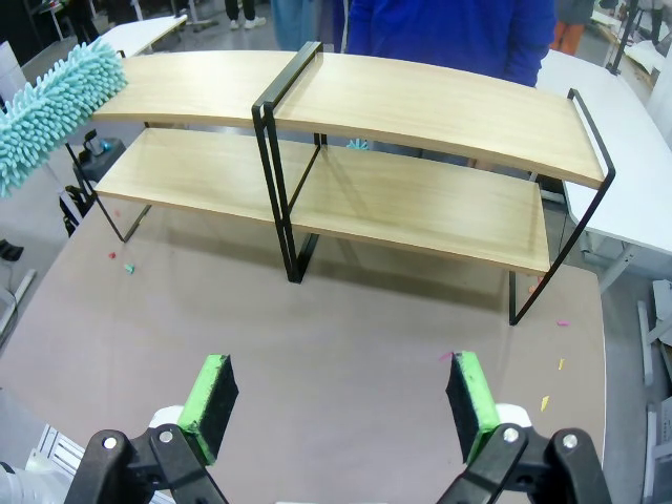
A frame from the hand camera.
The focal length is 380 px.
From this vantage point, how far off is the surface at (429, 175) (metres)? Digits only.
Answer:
0.609
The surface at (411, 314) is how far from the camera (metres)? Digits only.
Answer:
0.639
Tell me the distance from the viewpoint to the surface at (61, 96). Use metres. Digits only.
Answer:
0.399
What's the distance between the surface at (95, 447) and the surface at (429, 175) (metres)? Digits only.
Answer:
0.606
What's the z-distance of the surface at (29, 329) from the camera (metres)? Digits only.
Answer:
0.620
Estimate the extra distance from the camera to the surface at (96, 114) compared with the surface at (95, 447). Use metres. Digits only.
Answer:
0.381
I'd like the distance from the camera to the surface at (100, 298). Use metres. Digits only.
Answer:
0.666
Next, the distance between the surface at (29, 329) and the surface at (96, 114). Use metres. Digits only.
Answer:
0.505
